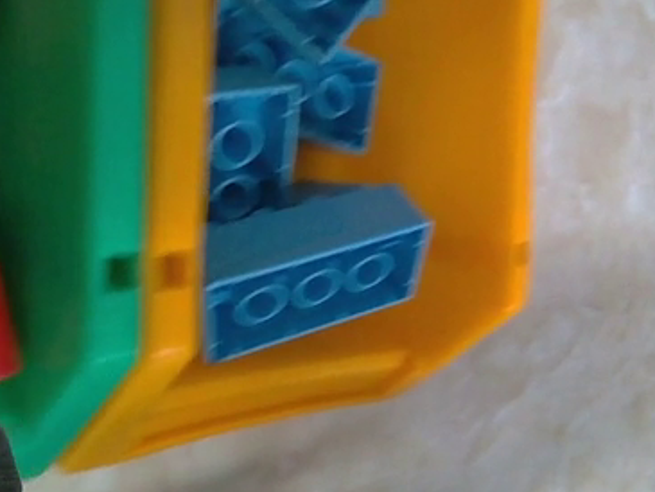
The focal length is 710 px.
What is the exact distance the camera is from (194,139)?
13.4cm

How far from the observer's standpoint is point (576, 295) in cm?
37.1

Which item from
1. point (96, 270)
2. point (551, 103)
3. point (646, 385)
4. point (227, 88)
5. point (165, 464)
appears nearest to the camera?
point (96, 270)

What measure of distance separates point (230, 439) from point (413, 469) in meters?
0.097

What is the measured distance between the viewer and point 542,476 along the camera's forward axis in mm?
369

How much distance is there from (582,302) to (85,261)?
0.306 meters

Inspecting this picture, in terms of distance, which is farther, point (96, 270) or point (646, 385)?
point (646, 385)

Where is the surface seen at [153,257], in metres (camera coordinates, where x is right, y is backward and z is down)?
(-0.032, -0.132, 0.002)

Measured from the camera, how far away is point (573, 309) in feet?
1.214

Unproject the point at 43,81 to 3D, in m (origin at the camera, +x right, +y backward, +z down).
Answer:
(-0.057, -0.141, -0.033)

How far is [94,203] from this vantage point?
126 mm

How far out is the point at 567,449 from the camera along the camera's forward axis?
38.2 centimetres

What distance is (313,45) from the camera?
0.612 feet

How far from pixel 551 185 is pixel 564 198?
0.044 ft

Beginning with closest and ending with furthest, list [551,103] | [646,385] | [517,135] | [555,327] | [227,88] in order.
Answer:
[227,88] < [517,135] < [551,103] < [555,327] < [646,385]

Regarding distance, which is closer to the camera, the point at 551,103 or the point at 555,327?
the point at 551,103

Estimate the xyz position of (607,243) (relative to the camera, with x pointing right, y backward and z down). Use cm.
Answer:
(15.4, -38.4, -0.2)

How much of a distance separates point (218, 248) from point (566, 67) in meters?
0.238

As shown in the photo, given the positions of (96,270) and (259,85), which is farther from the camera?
(259,85)

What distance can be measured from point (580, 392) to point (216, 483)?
0.224 meters

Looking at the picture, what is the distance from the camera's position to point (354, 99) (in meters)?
0.232

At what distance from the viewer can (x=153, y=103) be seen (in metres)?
0.130

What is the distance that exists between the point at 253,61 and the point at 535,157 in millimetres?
179
